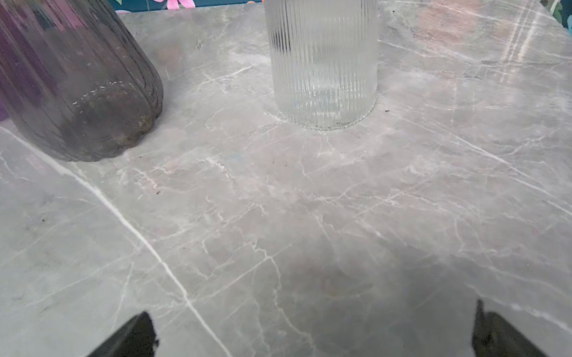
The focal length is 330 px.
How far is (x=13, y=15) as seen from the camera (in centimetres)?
21.5

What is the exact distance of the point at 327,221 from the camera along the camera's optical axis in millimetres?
210

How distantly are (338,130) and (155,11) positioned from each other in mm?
339

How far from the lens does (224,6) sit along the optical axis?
397mm

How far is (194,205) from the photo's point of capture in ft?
0.759

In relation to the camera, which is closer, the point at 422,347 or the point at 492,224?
the point at 422,347

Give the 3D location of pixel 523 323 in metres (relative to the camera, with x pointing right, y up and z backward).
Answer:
(0.120, -0.068, -0.162)

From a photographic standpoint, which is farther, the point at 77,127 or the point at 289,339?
the point at 77,127

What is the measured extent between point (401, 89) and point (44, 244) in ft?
0.930

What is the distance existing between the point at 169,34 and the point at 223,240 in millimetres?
265

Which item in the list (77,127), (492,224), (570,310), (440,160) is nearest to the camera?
(570,310)

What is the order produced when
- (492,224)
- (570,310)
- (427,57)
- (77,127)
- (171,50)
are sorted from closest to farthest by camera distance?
(570,310), (492,224), (77,127), (427,57), (171,50)

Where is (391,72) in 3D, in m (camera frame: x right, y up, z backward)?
(0.099, 0.093, -0.288)

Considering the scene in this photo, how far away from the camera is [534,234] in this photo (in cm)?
18.5

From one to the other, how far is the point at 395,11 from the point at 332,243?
28.3cm

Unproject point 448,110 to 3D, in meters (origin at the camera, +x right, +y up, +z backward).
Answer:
(0.133, 0.052, -0.251)

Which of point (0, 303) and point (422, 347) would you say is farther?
point (0, 303)

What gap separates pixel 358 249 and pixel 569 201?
0.137m

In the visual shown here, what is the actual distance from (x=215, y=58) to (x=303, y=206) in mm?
195

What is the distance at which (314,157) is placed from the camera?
0.242 metres

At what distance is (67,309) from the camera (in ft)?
0.663

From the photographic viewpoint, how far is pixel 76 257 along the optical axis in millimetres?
221

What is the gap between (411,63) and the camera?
293 mm
